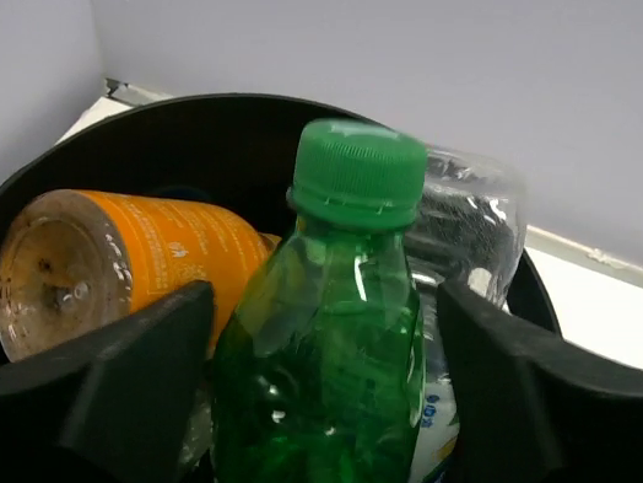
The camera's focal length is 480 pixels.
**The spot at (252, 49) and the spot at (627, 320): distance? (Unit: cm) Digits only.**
49.9

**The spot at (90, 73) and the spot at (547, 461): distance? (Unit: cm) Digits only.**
61.1

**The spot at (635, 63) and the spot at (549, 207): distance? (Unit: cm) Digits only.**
17.9

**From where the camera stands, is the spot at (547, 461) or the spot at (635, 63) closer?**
spot at (547, 461)

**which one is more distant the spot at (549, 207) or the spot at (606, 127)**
spot at (549, 207)

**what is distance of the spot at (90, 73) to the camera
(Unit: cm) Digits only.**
55.3

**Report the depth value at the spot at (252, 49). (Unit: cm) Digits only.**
49.8

